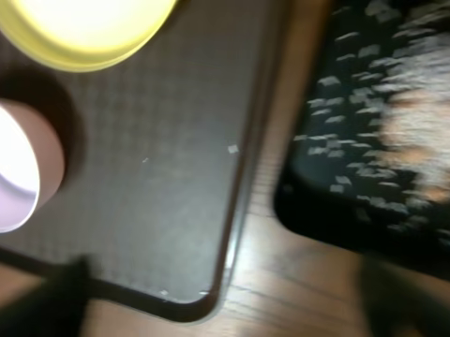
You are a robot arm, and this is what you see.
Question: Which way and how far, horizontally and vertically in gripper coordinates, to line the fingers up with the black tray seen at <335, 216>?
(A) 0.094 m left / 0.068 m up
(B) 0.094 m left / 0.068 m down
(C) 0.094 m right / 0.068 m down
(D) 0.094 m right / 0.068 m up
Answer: (C)

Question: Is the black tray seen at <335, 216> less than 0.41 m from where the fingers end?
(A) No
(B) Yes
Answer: (B)

